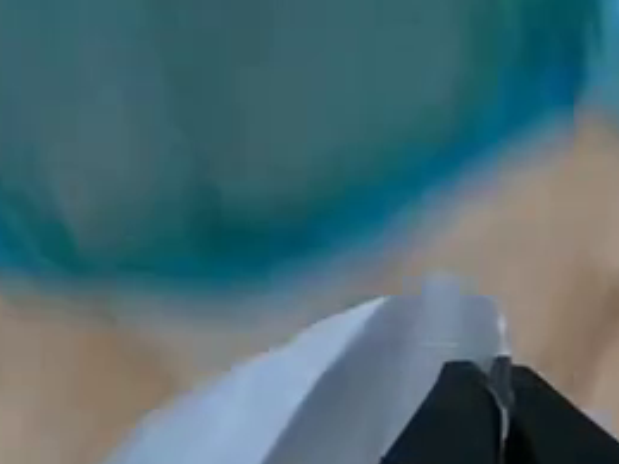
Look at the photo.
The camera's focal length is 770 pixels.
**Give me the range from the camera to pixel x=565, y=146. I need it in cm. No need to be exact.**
I'd estimate 45 centimeters.

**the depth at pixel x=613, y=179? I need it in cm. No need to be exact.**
Roughly 44 centimeters from the viewpoint.

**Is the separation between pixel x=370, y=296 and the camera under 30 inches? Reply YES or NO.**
YES

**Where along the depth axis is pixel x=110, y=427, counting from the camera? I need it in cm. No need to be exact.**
About 35 centimeters.

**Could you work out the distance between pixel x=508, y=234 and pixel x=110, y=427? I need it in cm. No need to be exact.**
~22 centimeters

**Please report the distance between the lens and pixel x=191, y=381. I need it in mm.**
Looks like 365 millimeters.

